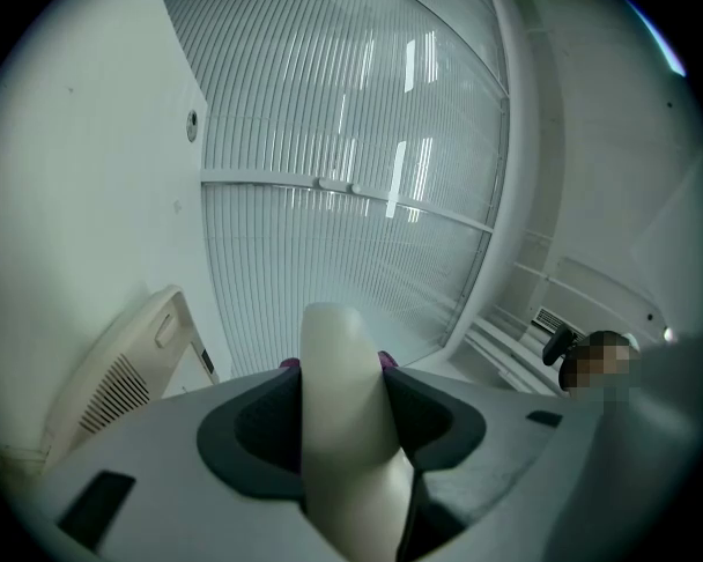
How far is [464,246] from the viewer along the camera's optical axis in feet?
3.244

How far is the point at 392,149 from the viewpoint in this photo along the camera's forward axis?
529mm

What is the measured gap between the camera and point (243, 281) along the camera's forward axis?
0.499 metres

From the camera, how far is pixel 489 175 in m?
0.850

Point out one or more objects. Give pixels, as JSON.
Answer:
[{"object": "telephone handset", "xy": [346, 450]}]

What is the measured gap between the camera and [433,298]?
3.398 feet

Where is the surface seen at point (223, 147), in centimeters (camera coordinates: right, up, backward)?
(-33.0, 35.1, -32.6)

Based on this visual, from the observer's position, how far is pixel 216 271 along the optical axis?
0.447 metres

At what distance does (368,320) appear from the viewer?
2.724ft

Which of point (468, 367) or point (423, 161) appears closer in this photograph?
point (423, 161)

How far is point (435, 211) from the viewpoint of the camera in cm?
73.4

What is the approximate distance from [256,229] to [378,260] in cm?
46.7

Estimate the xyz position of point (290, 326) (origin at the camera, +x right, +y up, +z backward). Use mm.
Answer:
(-236, -178, -645)

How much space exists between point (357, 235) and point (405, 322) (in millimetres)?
618

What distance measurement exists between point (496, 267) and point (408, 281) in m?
1.091

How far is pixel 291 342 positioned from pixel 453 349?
5.327 ft

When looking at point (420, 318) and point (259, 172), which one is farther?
point (420, 318)

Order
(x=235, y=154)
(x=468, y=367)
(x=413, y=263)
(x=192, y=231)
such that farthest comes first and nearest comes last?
(x=468, y=367)
(x=413, y=263)
(x=235, y=154)
(x=192, y=231)
